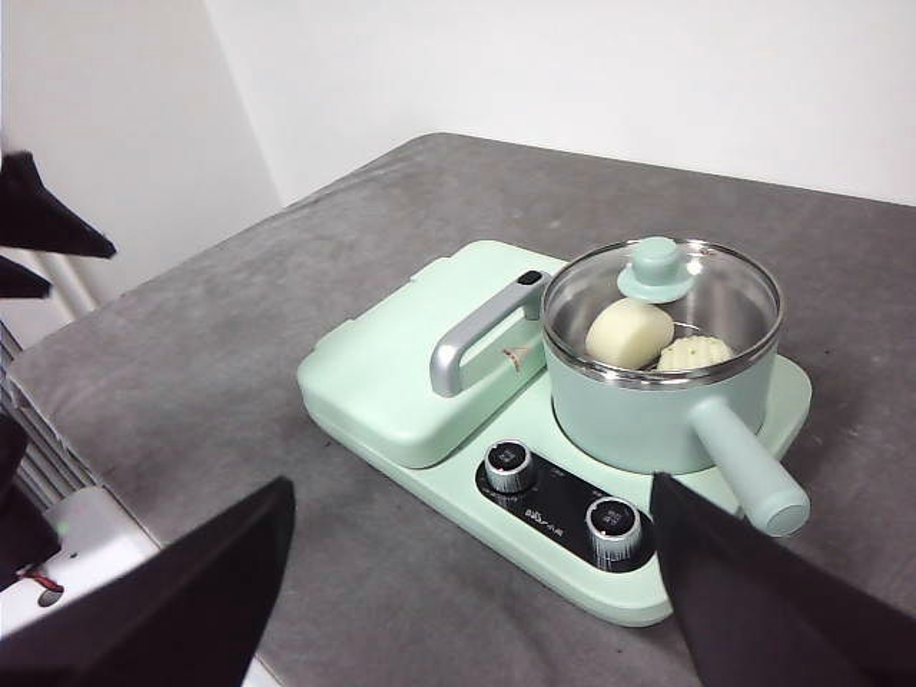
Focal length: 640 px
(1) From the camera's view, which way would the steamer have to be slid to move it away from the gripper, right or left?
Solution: right
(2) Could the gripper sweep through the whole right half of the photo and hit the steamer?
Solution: yes
